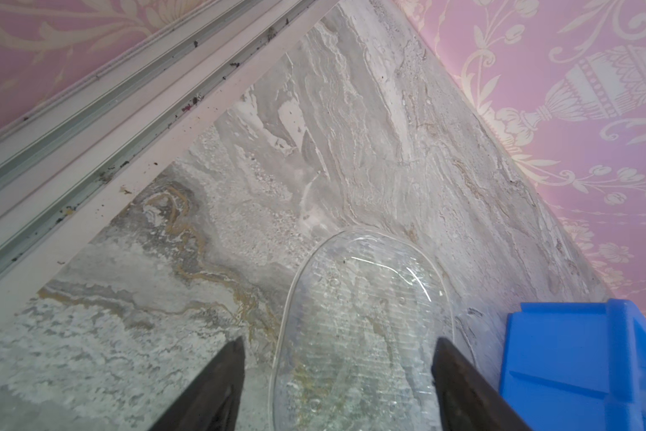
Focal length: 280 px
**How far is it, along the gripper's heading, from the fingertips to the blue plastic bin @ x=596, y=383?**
0.063 metres

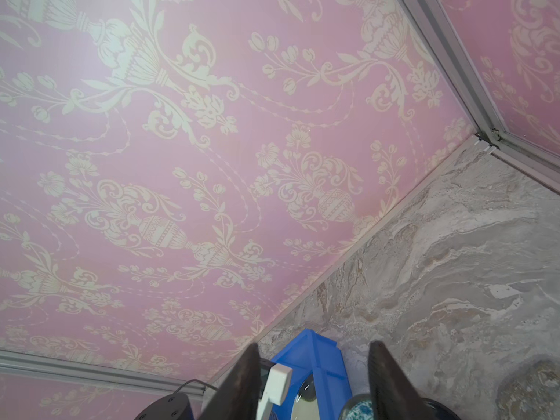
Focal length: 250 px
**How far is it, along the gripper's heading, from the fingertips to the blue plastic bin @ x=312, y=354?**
0.229 metres

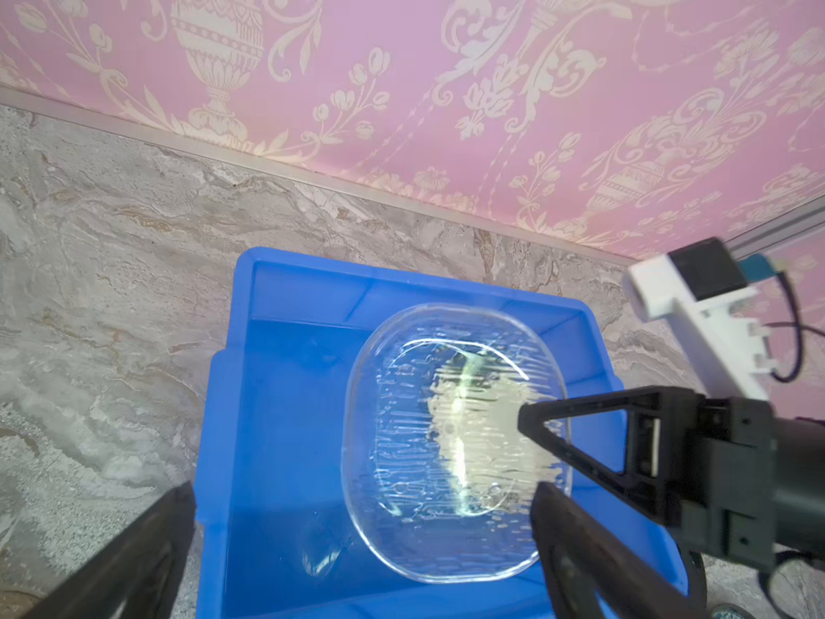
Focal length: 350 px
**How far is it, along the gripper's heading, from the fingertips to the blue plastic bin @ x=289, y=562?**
0.090 metres

